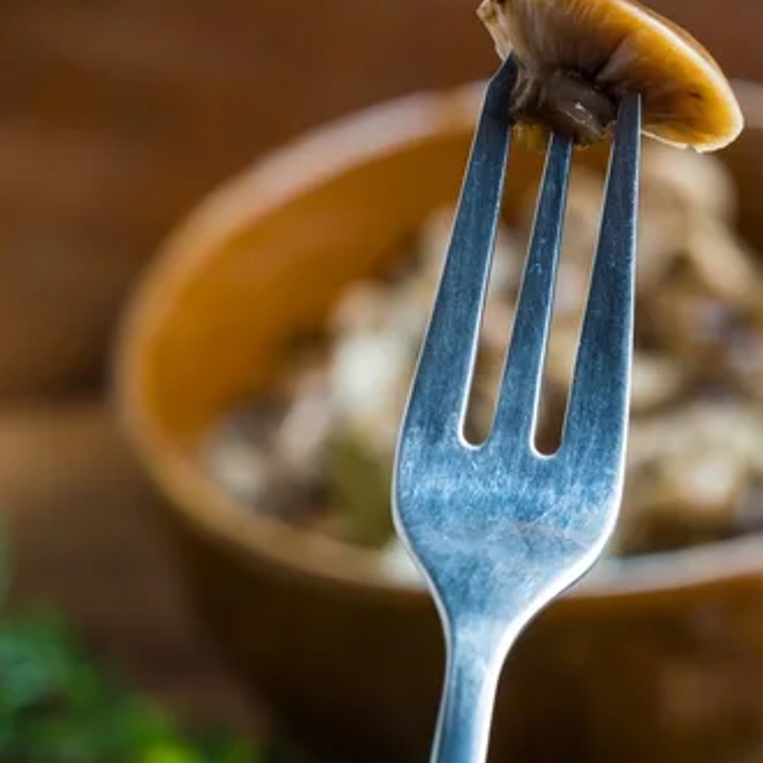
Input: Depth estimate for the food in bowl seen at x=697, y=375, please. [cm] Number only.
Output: 49.5
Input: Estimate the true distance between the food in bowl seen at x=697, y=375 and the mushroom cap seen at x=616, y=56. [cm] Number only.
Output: 17.1
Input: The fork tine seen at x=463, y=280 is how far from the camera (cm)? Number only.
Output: 34.0
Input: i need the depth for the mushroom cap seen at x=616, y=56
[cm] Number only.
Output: 32.9
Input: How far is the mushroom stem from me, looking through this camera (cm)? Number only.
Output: 33.5
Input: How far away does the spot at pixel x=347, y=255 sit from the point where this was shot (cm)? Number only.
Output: 54.0
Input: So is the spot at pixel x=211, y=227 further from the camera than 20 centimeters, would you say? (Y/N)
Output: Y
